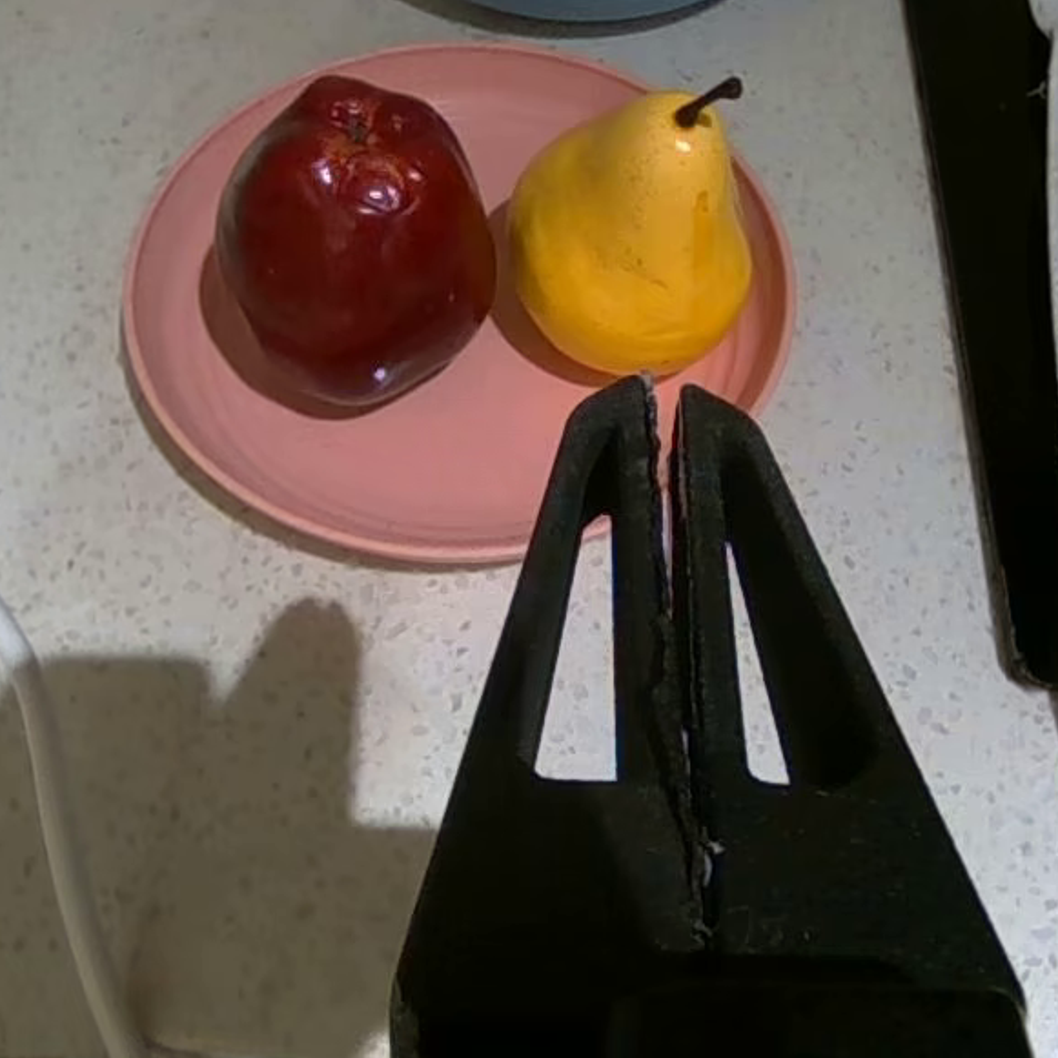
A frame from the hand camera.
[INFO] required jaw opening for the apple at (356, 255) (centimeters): 7.1
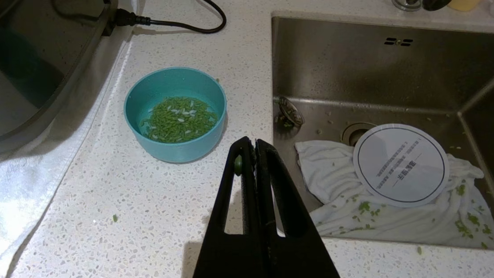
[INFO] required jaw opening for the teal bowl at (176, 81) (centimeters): 11.5
